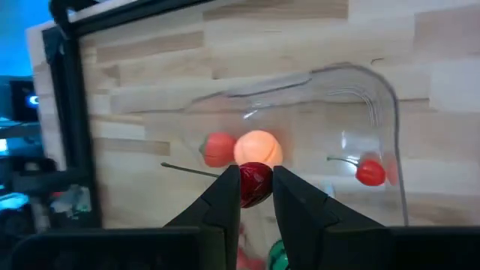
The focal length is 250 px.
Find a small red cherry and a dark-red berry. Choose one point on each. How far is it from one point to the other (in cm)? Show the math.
Small red cherry: at (370, 172), depth: about 23.0 cm
Dark-red berry: at (255, 184), depth: about 10.5 cm
Offset across the image: about 11.8 cm
Depth offset = 23.0 - 10.5 = 12.5 cm
Distance = sqrt(offset across the image^2 + depth offset^2) = sqrt(11.8^2 + 12.5^2) = 17.2 cm
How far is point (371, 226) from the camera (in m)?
0.058
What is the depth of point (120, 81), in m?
0.407
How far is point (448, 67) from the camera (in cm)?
20.7
